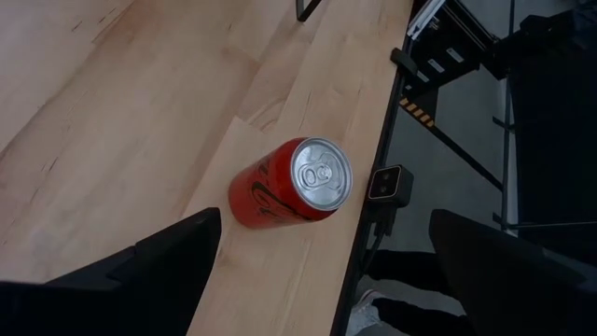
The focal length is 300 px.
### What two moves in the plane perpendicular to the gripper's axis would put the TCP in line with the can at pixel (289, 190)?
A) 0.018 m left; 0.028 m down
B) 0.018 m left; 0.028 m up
A

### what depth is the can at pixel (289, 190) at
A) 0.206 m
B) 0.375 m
A

